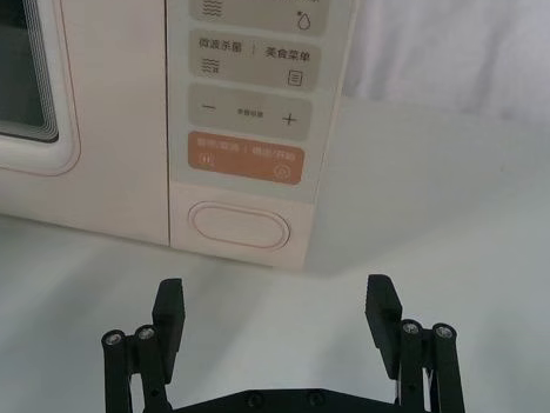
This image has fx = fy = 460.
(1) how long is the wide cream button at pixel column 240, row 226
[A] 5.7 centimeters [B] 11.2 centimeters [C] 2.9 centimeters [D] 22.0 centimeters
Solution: [A] 5.7 centimeters
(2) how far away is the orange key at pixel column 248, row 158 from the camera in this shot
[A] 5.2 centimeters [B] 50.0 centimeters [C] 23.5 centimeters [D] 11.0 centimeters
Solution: [C] 23.5 centimeters
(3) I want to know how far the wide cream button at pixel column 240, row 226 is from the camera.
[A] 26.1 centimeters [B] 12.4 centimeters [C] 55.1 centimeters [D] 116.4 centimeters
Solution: [A] 26.1 centimeters
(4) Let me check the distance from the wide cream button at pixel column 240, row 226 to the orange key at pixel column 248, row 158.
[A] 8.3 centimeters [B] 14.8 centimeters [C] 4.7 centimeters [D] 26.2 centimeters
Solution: [C] 4.7 centimeters
